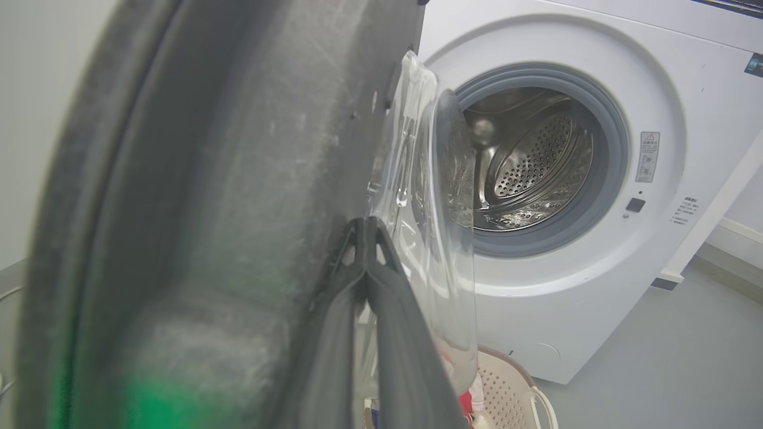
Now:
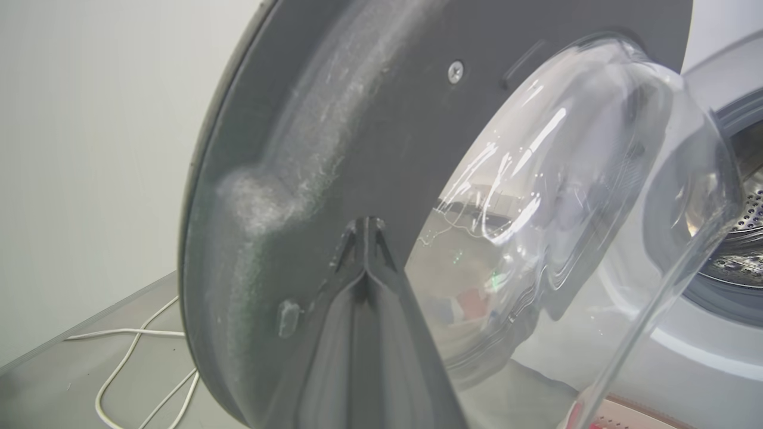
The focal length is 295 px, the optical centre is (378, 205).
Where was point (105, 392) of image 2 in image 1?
out of view
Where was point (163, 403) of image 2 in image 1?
out of view
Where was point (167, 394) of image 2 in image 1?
out of view
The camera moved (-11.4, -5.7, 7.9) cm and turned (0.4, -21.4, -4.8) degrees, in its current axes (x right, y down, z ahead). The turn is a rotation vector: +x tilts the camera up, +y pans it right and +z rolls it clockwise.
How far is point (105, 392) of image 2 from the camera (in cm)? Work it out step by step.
Match in image 1: out of view, so can't triangulate
Depth by eye ≈ 55.5 cm
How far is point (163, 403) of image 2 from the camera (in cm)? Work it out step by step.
Match in image 1: out of view, so can't triangulate
Depth by eye ≈ 54.9 cm
